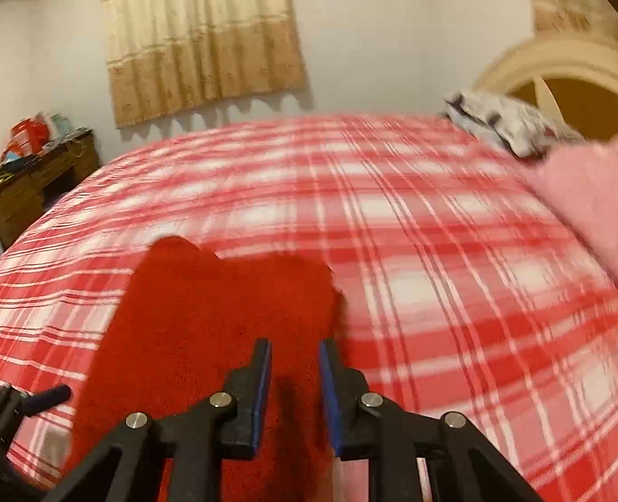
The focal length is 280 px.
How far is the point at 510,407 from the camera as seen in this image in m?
0.14

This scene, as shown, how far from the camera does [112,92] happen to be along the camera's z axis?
1.53 meters

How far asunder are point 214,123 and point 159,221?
1778 millimetres

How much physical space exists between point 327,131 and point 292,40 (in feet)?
4.13

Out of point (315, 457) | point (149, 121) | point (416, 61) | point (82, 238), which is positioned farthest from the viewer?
point (149, 121)

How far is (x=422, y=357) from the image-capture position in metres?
0.20

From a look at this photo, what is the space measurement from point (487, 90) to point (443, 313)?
1453 mm

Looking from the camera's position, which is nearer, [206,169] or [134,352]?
[134,352]

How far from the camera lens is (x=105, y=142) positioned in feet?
5.98

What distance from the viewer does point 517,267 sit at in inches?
10.57

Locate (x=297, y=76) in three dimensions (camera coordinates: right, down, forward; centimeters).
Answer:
(-5.8, -120.9, 164.7)

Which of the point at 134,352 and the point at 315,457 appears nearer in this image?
the point at 315,457

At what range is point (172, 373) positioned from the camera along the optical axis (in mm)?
182

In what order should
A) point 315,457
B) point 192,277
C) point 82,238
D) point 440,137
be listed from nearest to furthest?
1. point 315,457
2. point 192,277
3. point 82,238
4. point 440,137

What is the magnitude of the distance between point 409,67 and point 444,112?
17.50 inches

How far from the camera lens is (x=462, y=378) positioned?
17.7 centimetres

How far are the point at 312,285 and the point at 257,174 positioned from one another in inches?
14.30

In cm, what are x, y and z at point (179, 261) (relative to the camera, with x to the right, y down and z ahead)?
(-13.7, 1.0, 27.3)

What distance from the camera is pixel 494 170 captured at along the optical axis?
0.51 metres

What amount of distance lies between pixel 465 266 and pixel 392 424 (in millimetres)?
265

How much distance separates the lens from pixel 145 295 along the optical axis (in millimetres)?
239

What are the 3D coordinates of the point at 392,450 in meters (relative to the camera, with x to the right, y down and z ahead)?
(0.022, 0.049, 0.054)

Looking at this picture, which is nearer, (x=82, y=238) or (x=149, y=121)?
(x=82, y=238)
